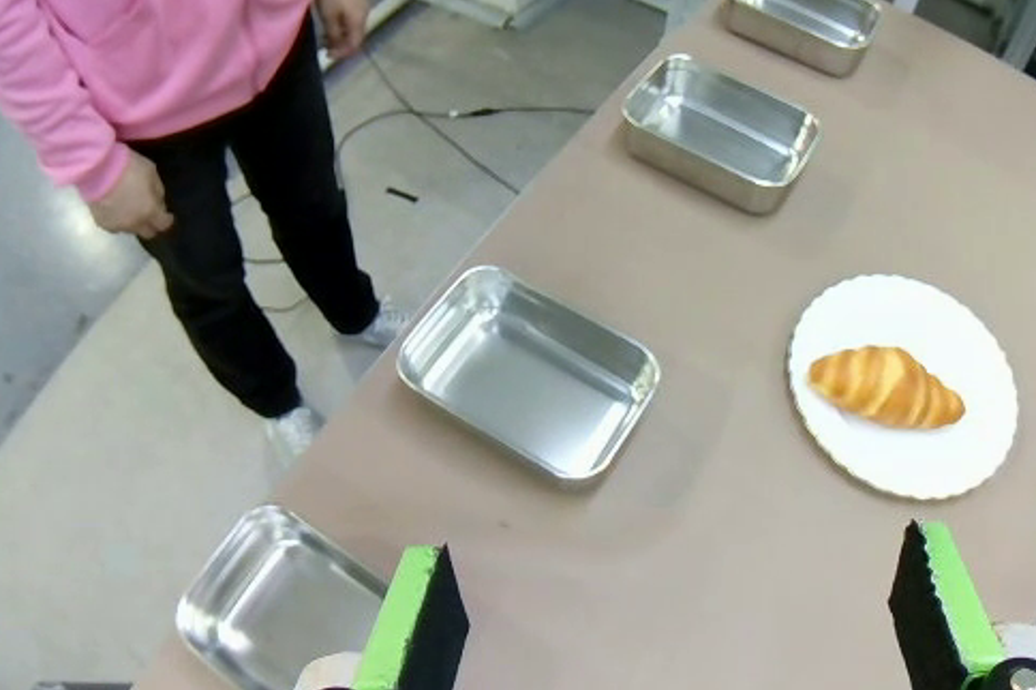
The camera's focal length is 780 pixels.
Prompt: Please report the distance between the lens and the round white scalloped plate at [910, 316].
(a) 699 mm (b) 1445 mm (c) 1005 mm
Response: (a) 699 mm

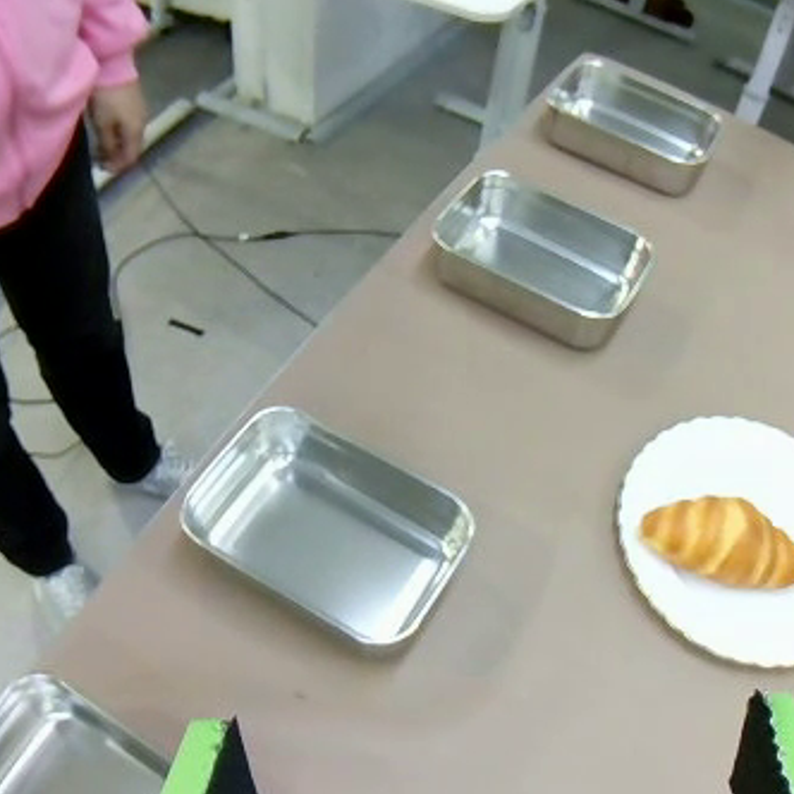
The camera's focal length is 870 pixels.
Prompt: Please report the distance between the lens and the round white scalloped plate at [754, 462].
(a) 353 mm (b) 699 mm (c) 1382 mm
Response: (b) 699 mm

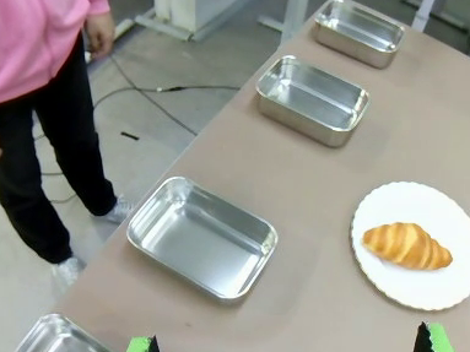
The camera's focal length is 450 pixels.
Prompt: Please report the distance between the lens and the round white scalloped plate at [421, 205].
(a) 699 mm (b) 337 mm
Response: (a) 699 mm

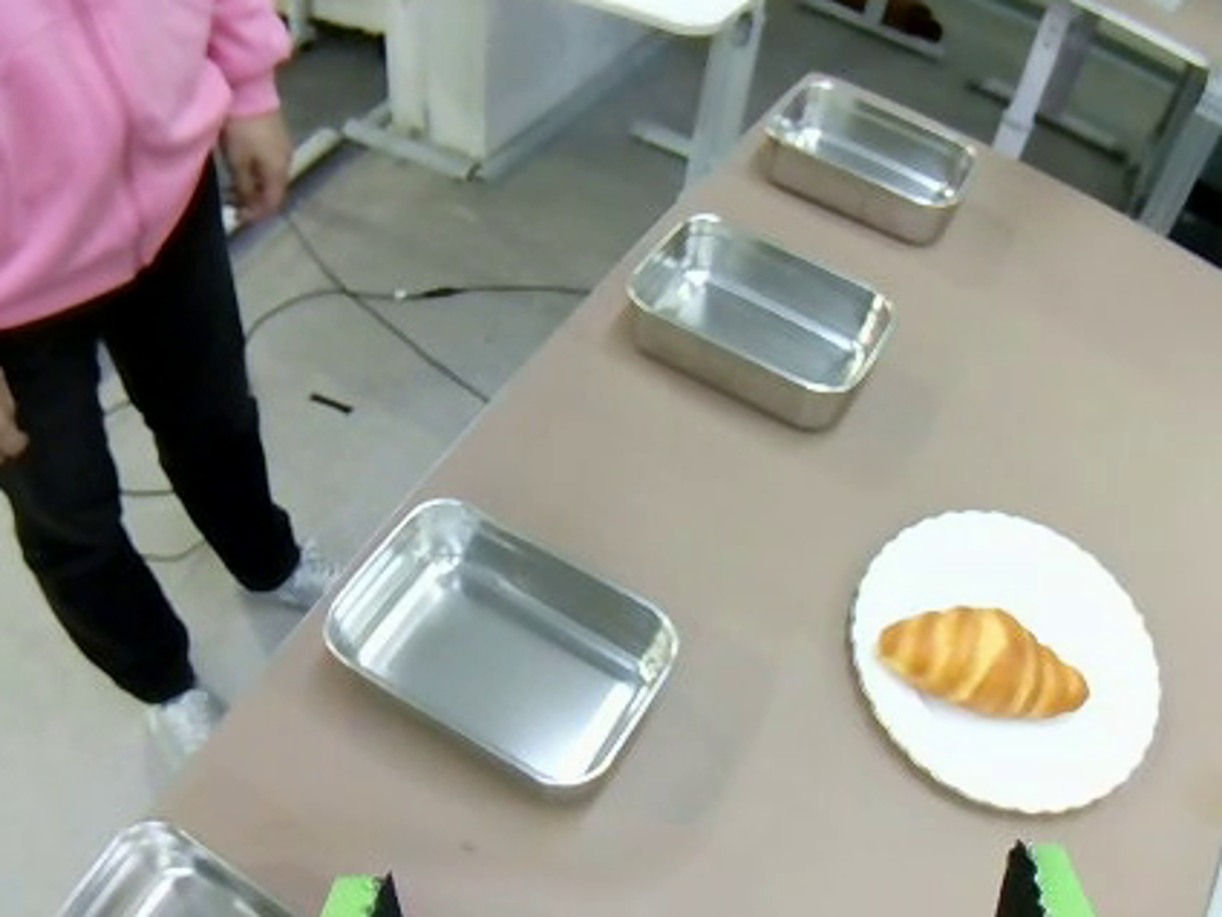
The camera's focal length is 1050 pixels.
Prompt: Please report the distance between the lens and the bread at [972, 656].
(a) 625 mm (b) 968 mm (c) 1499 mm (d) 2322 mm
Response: (a) 625 mm

